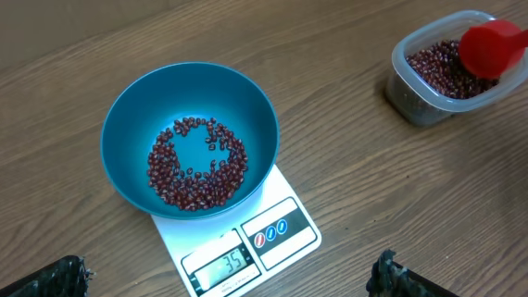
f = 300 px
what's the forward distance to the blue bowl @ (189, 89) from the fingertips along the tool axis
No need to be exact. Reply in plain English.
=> Still 27 centimetres.
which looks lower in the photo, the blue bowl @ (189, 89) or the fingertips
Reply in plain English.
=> The fingertips are lower in the photo.
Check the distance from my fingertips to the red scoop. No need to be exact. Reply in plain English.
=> Approximately 40 centimetres.
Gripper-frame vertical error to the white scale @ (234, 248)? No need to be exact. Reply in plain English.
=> Move the gripper 15 centimetres down.
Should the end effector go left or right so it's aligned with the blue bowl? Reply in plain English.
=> I'm going with left.
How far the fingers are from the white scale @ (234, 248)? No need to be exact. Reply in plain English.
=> It measures 23 centimetres.
